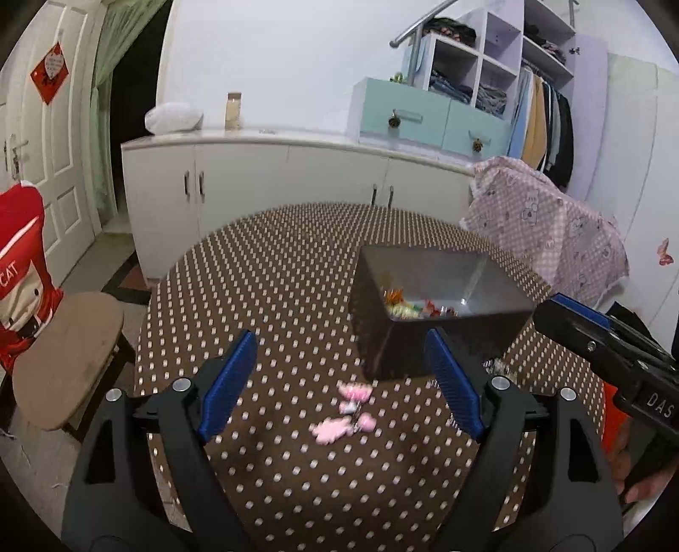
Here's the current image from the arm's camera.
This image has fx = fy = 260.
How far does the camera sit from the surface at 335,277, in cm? 29.3 cm.
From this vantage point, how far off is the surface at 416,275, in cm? 25.0 cm.
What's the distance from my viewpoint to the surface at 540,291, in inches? 12.9 in.
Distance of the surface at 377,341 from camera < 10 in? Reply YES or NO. YES.
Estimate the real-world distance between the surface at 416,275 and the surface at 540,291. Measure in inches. 10.1 in.
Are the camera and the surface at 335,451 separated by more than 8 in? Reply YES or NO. NO.
